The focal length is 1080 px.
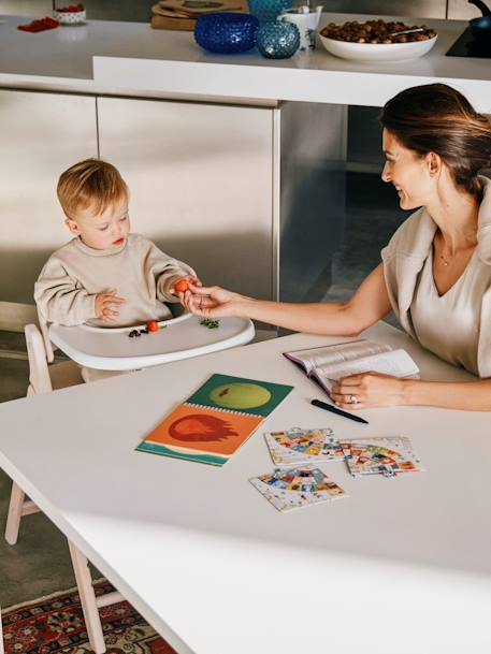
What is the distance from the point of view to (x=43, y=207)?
3.79 metres

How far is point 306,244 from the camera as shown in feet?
13.1

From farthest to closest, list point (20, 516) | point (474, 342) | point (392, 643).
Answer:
point (20, 516), point (474, 342), point (392, 643)

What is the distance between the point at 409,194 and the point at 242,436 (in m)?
0.66

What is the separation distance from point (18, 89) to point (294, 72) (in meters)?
1.01

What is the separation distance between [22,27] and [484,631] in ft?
11.4

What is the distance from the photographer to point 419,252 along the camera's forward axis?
90.3 inches

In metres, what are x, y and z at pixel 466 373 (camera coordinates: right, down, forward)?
(0.45, 0.09, 2.19)

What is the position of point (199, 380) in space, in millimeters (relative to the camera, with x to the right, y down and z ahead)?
(-91, 106, 2129)

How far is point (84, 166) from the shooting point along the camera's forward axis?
2.61 m

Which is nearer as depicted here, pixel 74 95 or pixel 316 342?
pixel 316 342

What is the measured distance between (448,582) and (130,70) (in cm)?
229

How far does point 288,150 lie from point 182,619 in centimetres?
234

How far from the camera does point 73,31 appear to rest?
4199 millimetres

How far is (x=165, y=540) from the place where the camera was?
1.62m

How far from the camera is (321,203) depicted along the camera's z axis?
412 centimetres

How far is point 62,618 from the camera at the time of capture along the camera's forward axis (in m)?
2.57

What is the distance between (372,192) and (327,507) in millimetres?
4214

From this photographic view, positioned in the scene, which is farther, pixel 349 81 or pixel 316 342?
pixel 349 81

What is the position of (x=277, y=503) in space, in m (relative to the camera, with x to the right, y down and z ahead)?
(0.05, 0.28, 1.70)

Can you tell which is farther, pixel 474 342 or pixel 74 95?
pixel 74 95

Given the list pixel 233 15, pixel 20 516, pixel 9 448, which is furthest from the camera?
pixel 233 15

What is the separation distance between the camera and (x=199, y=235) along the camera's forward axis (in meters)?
3.63
